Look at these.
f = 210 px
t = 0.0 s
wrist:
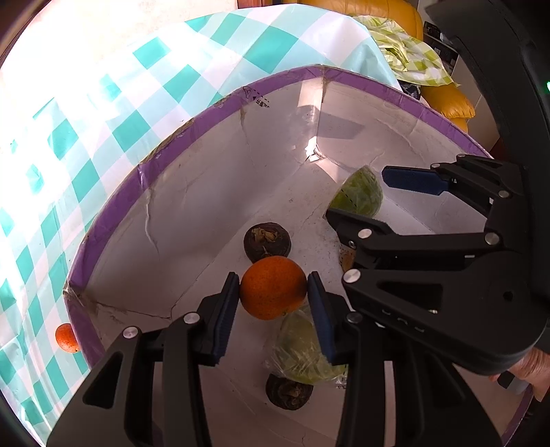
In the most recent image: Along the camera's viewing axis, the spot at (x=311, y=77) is 14.3 cm out.
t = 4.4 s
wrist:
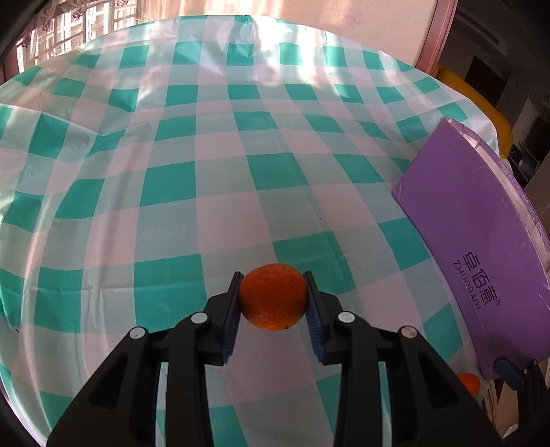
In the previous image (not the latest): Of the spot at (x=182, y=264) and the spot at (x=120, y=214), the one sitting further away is the spot at (x=182, y=264).
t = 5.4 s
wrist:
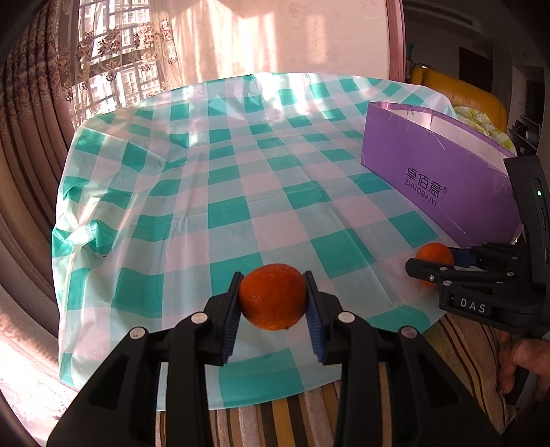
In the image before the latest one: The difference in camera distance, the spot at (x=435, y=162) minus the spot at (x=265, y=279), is 6.1 cm.
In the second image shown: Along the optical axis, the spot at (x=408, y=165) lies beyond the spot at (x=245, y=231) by 11.9 cm.
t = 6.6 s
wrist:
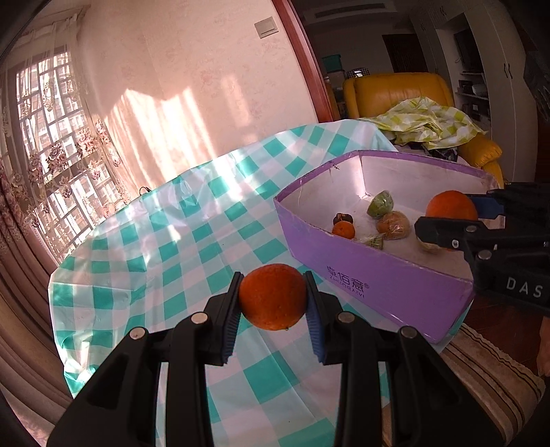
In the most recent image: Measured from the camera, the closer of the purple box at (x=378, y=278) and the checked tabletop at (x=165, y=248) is the purple box.
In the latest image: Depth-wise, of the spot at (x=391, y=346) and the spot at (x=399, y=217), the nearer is the spot at (x=391, y=346).
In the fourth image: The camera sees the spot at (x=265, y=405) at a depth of 17.9 cm.
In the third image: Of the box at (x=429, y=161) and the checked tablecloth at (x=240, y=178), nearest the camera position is the box.
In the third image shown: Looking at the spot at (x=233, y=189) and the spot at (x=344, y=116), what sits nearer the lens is the spot at (x=233, y=189).
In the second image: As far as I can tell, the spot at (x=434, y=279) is 17.2 cm from the camera.
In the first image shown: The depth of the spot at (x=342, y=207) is 14.7 cm.
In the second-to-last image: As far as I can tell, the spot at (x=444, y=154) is 18.2 cm from the camera.
